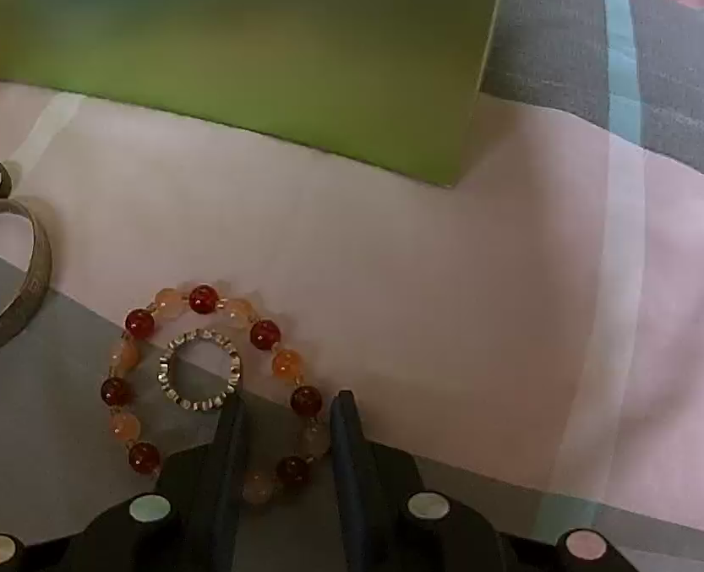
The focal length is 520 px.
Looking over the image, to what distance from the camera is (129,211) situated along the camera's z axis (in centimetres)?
15.0

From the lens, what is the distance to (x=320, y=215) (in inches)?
5.94

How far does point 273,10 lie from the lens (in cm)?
11.8

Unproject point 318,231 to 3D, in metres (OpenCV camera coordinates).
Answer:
(-0.010, -0.015, 0.148)

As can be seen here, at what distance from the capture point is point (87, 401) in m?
0.122

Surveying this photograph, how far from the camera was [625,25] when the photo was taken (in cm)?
21.2

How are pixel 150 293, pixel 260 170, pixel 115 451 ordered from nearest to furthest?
1. pixel 115 451
2. pixel 150 293
3. pixel 260 170

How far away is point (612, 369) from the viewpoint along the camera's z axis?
0.132m

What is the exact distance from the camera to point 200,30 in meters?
0.131

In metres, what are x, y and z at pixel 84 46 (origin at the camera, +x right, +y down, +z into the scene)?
(-0.091, -0.084, 0.149)

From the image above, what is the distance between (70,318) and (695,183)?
220 millimetres

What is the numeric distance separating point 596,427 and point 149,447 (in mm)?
115

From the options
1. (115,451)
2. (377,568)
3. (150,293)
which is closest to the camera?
(377,568)

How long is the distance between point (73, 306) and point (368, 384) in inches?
3.39

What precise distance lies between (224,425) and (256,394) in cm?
2.2

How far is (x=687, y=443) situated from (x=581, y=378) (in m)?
0.041

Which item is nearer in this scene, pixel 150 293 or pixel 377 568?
pixel 377 568

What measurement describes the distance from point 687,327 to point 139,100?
0.200m

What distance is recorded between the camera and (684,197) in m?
0.162

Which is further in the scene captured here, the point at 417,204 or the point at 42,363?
the point at 417,204

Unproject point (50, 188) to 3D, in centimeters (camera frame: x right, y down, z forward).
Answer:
(-10.2, -3.3, 15.4)

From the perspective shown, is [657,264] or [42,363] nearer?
[42,363]

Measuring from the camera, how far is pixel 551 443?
12.2cm
